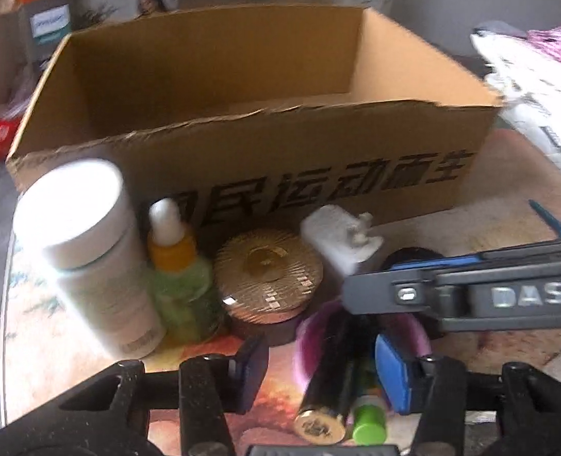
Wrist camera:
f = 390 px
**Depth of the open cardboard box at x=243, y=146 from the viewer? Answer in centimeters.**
19.2 centimeters.

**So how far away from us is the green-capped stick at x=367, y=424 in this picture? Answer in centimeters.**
14.4 centimeters.

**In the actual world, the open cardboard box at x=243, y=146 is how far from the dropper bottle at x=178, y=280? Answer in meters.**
0.073 meters.

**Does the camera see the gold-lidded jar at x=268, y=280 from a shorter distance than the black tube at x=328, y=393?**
No.

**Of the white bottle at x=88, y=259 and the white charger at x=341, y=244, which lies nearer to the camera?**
The white bottle.

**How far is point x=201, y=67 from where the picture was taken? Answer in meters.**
0.362 meters.

